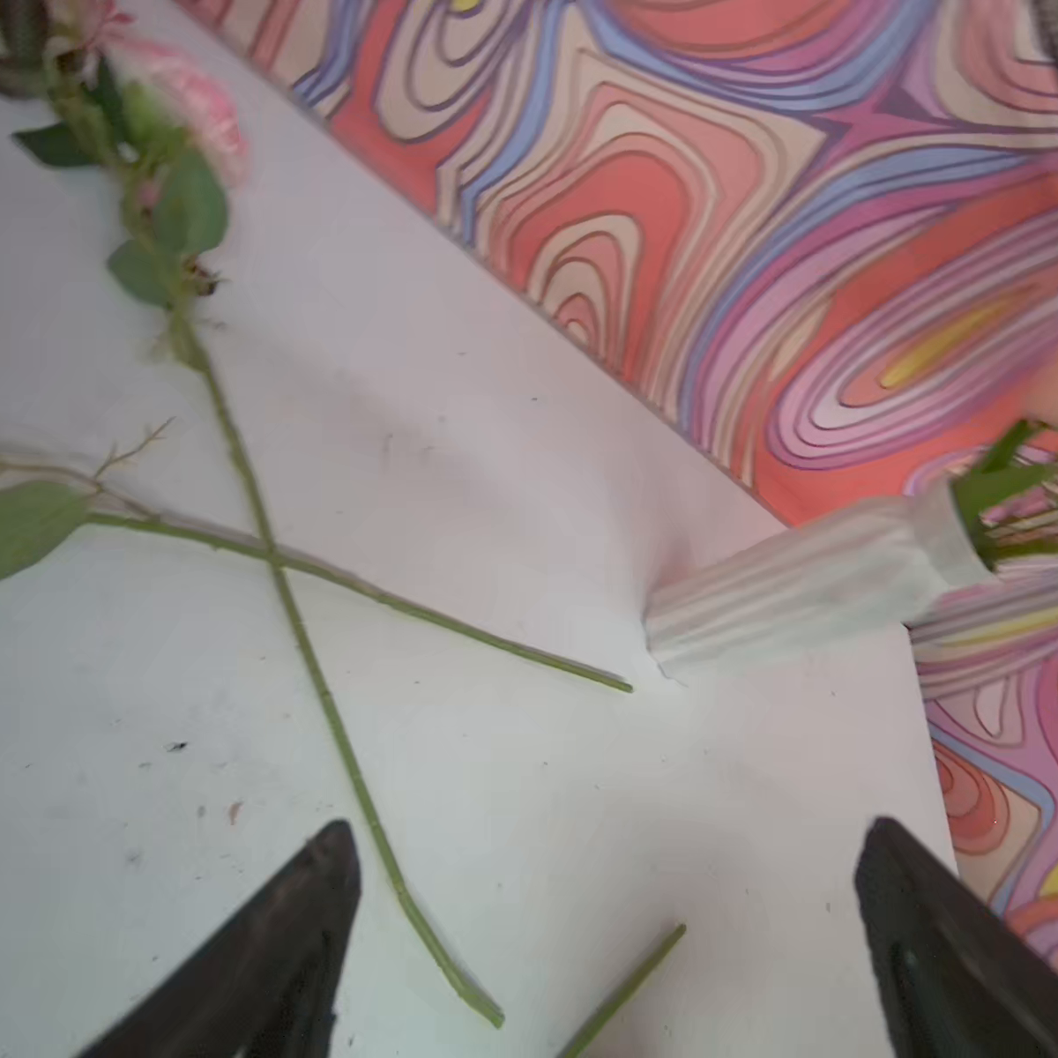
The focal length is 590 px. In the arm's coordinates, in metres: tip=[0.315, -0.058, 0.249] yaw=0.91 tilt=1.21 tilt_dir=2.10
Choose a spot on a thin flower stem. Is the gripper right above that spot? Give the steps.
Thin flower stem: pixel (647, 967)
Where the gripper would land: (193, 906)
Error right in the image ~ 0.259 m
Error up in the image ~ -0.024 m
Image right, in the arm's axes = (cos(yaw), sin(yaw)) = (cos(0.91), sin(0.91)) = (0.614, 0.790)
Image up, in the arm's axes = (-sin(yaw), cos(yaw)) = (-0.790, 0.614)
Move = error right * image right + error up * image up = 0.259 * (0.614, 0.790) + (-0.024) * (-0.790, 0.614) = (0.178, 0.190) m
Target = tip + move = (0.315, -0.058) + (0.178, 0.190) = (0.493, 0.132) m
Length of the move = sqrt(0.178**2 + 0.190**2) = 0.260 m
Lined up (within 0.02 m)? 0.260 >= 0.02, so no
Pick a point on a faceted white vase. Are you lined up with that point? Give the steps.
Faceted white vase: pixel (847, 575)
Where the gripper would land: (193, 906)
Error right in the image ~ 0.262 m
Error up in the image ~ 0.168 m
Image right, in the arm's axes = (cos(yaw), sin(yaw)) = (cos(0.91), sin(0.91)) = (0.614, 0.790)
Image up, in the arm's axes = (-sin(yaw), cos(yaw)) = (-0.790, 0.614)
Move = error right * image right + error up * image up = 0.262 * (0.614, 0.790) + 0.168 * (-0.790, 0.614) = (0.028, 0.310) m
Target = tip + move = (0.315, -0.058) + (0.028, 0.310) = (0.343, 0.252) m
Length of the move = sqrt(0.028**2 + 0.310**2) = 0.311 m
Lined up (within 0.02 m)? 0.311 >= 0.02, so no
